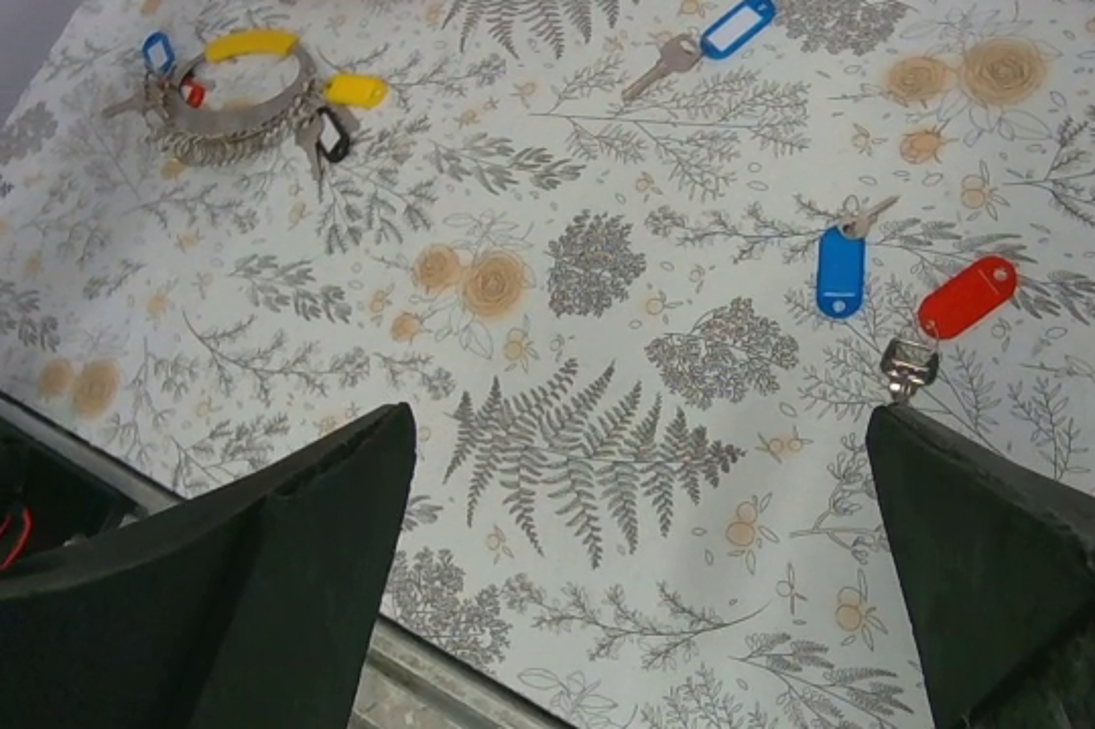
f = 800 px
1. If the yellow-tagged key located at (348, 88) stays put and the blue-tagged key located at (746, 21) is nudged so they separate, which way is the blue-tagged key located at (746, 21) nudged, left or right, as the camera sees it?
right
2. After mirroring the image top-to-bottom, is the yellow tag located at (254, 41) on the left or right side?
left
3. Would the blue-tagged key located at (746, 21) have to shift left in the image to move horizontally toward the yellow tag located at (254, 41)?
yes
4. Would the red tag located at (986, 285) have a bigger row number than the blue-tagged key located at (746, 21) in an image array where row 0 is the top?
yes
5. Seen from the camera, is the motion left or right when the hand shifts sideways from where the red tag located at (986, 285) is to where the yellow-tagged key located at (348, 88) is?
left
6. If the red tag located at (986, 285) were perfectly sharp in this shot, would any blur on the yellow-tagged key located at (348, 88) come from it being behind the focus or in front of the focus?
behind the focus
